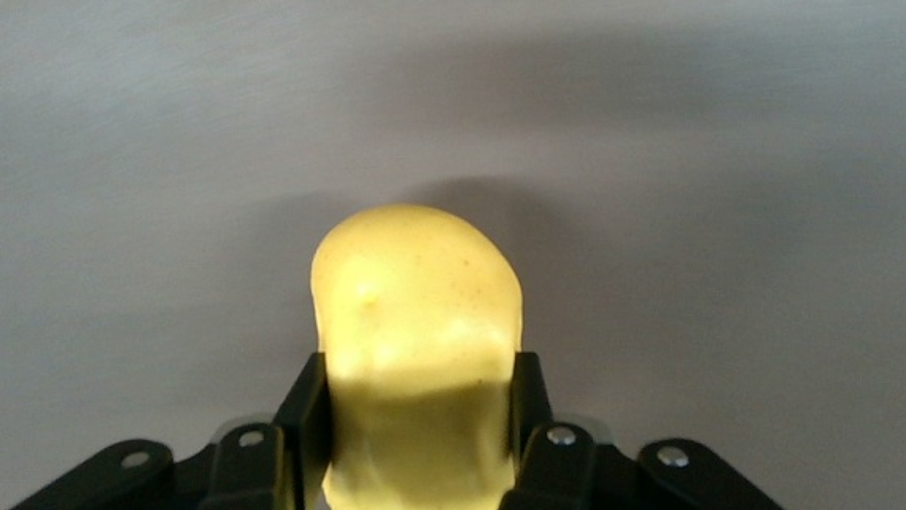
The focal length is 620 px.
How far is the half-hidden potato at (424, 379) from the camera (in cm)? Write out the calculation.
Real size: about 4.4 cm
Opposite edges: (328, 379), (512, 379)
Apparent size = 512 - 328 = 184 px
Depth = focal length * real size / apparent size = 620 * 4.4 / 184 = 14.8 cm
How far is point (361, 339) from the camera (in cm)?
14.3
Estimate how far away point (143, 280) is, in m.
0.209
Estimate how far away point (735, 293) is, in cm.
21.4
